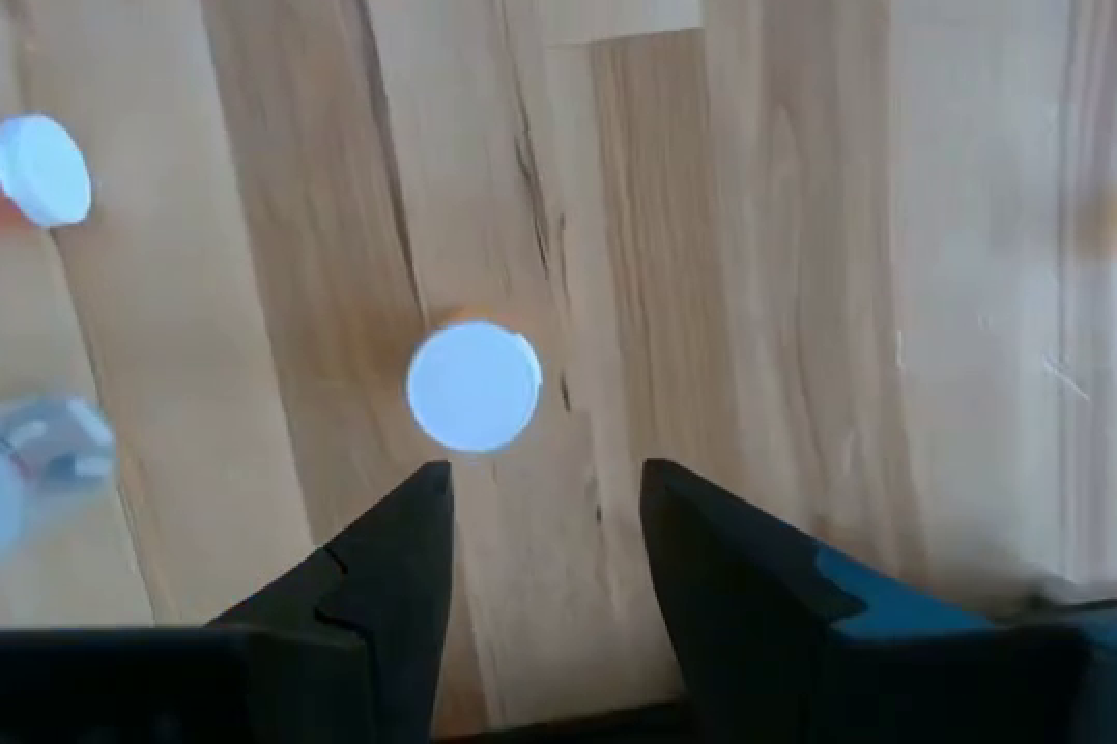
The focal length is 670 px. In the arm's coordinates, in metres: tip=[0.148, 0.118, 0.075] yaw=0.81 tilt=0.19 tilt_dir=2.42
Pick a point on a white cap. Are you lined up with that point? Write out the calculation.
White cap: pixel (473, 374)
Where the gripper would land: (531, 383)
Gap right in the image ≈ -0.015 m
Gap up in the image ≈ 0.015 m
Image right, in the arm's axes = (cos(yaw), sin(yaw)) = (cos(0.81), sin(0.81)) = (0.689, 0.724)
Image up, in the arm's axes = (-sin(yaw), cos(yaw)) = (-0.724, 0.689)
Move = gap right × image right + gap up × image up = -0.015 × (0.689, 0.724) + 0.015 × (-0.724, 0.689) = (-0.021, -0.001) m
Goal = tip + move = (0.148, 0.118) + (-0.021, -0.001) = (0.127, 0.117) m
Distance to move = √((-0.021)² + (-0.001)²) = 0.021 m
Lined up (within 0.02 m)? 0.021 ≥ 0.02, so no
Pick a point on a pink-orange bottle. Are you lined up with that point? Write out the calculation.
Pink-orange bottle: pixel (32, 183)
Where the gripper would land: (531, 383)
Gap right in the image ≈ -0.122 m
Gap up in the image ≈ 0.055 m
Image right, in the arm's axes = (cos(yaw), sin(yaw)) = (cos(0.81), sin(0.81)) = (0.689, 0.724)
Image up, in the arm's axes = (-sin(yaw), cos(yaw)) = (-0.724, 0.689)
Move = gap right × image right + gap up × image up = -0.122 × (0.689, 0.724) + 0.055 × (-0.724, 0.689) = (-0.124, -0.050) m
Goal = tip + move = (0.148, 0.118) + (-0.124, -0.050) = (0.024, 0.068) m
Distance to move = √((-0.124)² + (-0.050)²) = 0.134 m
Lined up (within 0.02 m)? 0.134 ≥ 0.02, so no
